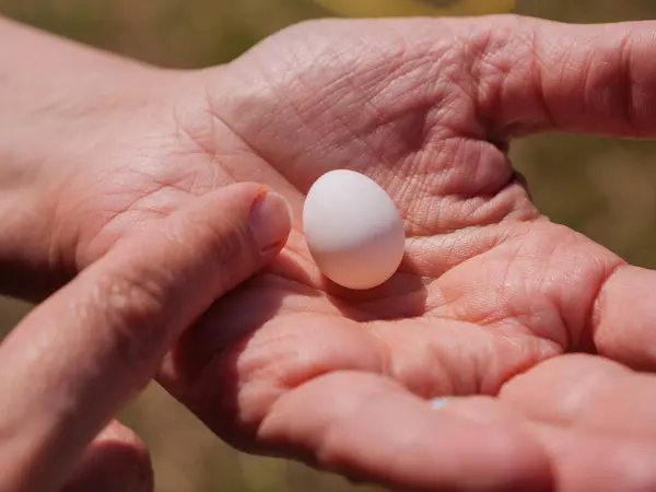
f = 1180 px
Tell me the distance from the viewpoint to the white egg seen at (353,230). Say it as you would aloud. Answer: Twenty-one centimetres
What depth does the camera see the spot at pixel (106,154) at? Say it as you would aloud. Answer: Twenty-three centimetres
Depth of the spot at pixel (238,143) from the viewer? Say it as you would aloud. Answer: Twenty-three centimetres
Need depth of the spot at pixel (61,144) from the camera. Say it as you would aloud. Answer: Twenty-five centimetres
Give me the range from the camera to the spot at pixel (375,303). Say it as you would aloud. Answer: Twenty-one centimetres
What's the spatial distance between the spot at pixel (106,154) and the white egg seen at (353,230)? Say it as you would aloud. Answer: Six centimetres
